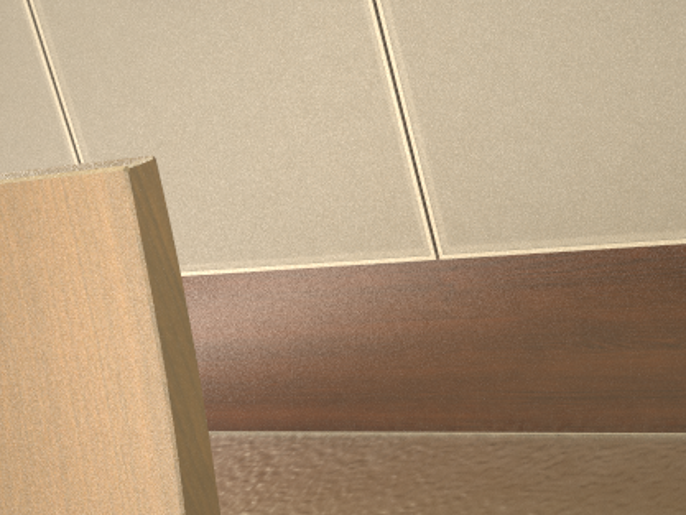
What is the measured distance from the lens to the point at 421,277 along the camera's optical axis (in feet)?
8.46

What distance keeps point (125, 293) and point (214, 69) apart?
1.71 meters

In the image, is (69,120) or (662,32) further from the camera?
(69,120)

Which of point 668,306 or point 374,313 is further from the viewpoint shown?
point 374,313

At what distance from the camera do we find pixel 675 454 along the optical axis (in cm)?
238

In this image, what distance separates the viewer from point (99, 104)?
91.9 inches

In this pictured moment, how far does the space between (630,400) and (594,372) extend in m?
0.08

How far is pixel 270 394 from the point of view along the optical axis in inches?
113

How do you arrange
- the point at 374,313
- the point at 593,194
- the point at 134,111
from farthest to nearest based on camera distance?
the point at 374,313 → the point at 134,111 → the point at 593,194

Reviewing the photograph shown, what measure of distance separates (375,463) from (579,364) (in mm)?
426

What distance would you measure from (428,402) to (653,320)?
490 mm

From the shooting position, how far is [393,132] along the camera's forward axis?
2.08 meters

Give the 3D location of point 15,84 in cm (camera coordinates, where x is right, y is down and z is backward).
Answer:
(-53, -28, -241)

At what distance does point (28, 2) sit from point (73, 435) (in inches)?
74.4

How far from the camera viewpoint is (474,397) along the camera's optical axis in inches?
103

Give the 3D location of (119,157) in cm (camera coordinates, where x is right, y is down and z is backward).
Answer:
(-36, -16, -236)

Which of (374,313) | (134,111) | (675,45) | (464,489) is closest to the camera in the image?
(675,45)

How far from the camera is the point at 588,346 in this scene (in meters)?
2.46

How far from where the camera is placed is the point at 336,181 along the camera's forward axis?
2.17 metres

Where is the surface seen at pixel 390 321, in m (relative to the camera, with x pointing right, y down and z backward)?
(0.09, 0.12, -2.65)

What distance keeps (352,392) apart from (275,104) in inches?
30.3

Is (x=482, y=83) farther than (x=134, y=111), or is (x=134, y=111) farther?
(x=134, y=111)

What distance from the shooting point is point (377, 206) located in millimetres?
2146
